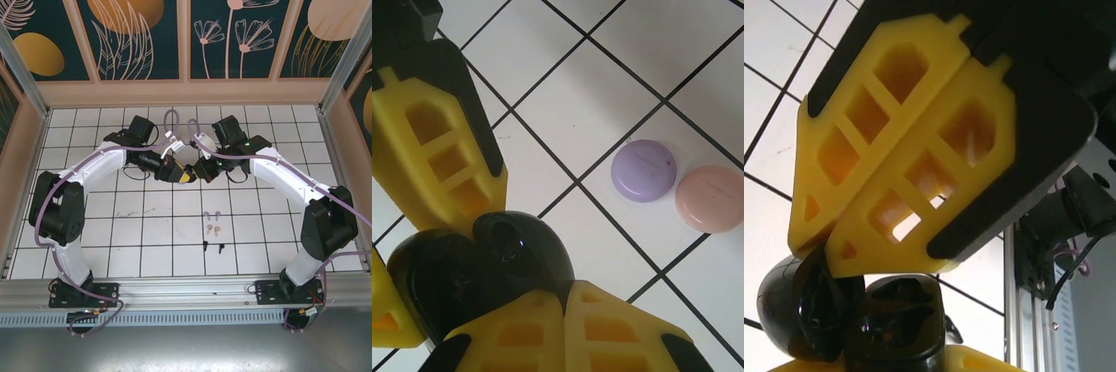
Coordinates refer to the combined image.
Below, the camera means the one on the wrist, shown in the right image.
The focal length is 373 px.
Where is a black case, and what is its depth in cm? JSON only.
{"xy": [893, 366], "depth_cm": 6.5}
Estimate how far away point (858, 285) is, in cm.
9.5
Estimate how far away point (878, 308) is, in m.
0.082
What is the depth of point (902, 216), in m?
0.088
